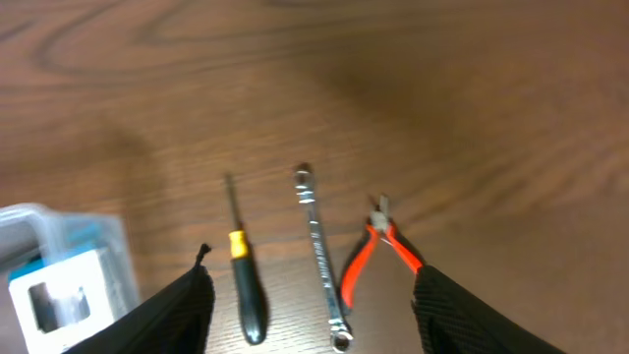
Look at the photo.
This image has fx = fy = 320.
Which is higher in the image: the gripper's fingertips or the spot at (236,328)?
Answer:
The gripper's fingertips.
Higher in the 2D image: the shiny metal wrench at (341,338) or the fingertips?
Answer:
The fingertips.
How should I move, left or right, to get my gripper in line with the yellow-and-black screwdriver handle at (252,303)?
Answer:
Left.
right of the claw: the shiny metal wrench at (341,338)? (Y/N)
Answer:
Y.
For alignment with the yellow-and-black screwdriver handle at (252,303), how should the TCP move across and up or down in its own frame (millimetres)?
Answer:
53 mm left / 146 mm down.
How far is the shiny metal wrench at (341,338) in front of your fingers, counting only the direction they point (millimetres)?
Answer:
About 130 mm.
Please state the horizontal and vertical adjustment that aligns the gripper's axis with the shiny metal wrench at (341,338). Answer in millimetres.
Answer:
26 mm right / 184 mm down.
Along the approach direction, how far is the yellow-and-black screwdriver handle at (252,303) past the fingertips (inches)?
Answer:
About 5.3 in.
